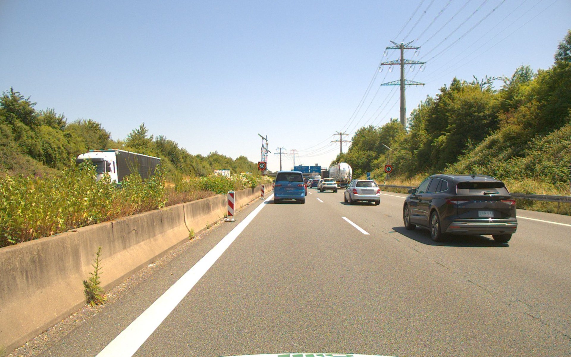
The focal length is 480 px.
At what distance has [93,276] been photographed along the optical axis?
20.0 ft

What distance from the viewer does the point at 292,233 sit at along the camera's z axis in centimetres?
1320

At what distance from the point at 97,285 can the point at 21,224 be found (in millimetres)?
1209

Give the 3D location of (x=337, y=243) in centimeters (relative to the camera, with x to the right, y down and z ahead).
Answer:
(111, 152, 1120)

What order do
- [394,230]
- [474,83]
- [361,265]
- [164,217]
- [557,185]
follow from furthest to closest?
[474,83] → [557,185] → [394,230] → [164,217] → [361,265]

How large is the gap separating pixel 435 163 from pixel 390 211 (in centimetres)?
4295

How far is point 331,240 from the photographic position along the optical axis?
11.8m

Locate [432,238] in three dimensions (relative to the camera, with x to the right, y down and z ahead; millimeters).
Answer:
(3632, 1520, 12234)

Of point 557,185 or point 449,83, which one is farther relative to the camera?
point 449,83

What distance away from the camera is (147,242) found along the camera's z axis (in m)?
8.59

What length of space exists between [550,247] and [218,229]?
853 centimetres

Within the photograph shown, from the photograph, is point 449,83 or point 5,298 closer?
point 5,298

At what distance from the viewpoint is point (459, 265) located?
8579mm

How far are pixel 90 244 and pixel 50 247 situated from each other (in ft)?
3.56

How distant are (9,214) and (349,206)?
22.0 meters

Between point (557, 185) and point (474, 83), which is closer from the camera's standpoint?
point (557, 185)

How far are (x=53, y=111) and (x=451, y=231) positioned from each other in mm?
61619

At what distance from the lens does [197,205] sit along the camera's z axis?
44.5 feet

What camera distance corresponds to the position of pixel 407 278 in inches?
291

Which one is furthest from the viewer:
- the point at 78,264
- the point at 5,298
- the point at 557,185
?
the point at 557,185

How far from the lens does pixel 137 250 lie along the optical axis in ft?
26.1

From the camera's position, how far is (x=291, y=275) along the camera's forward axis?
7539 millimetres

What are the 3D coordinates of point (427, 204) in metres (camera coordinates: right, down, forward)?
(3.63, 0.72, 12.66)
